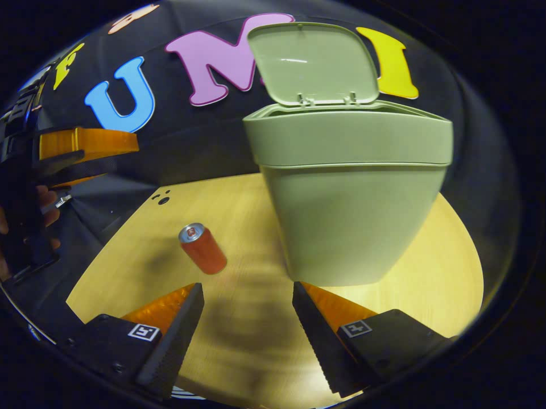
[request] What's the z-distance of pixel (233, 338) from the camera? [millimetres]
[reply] 209 millimetres
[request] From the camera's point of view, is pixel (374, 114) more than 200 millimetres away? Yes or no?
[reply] no
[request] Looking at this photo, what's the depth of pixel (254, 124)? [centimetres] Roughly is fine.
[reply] 13 centimetres
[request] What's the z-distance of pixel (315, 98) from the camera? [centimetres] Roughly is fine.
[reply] 25 centimetres
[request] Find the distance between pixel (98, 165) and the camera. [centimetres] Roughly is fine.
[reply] 43 centimetres
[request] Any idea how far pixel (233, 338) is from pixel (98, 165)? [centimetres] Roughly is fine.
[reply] 75 centimetres
